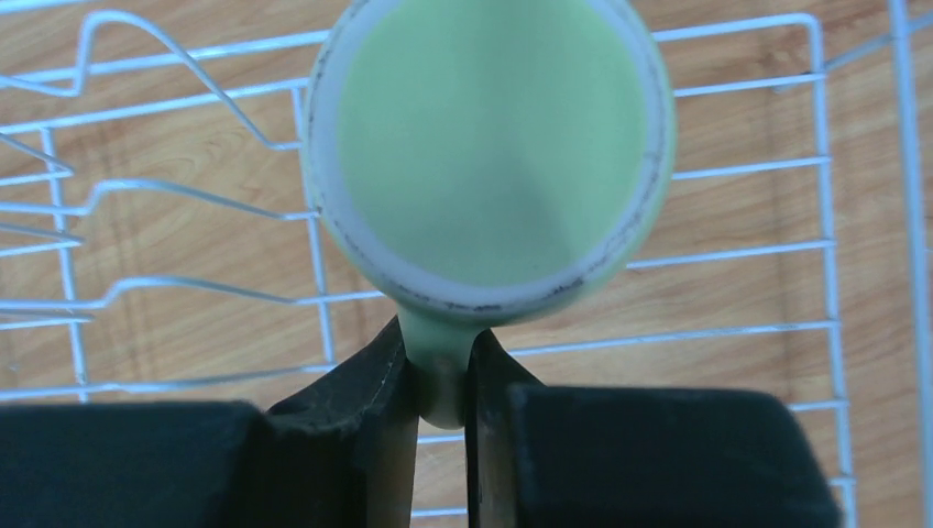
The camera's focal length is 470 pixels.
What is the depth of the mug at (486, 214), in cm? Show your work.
Physical size ≈ 5.8 cm
Edges: (320, 214), (657, 214)
Size in the image = 657 − 320 = 337 px
Distance = focal length × physical size / size in the image = 470 × 5.8 / 337 = 8.1 cm
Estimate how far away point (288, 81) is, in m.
0.197
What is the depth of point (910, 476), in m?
0.196
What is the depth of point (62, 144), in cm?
21.6
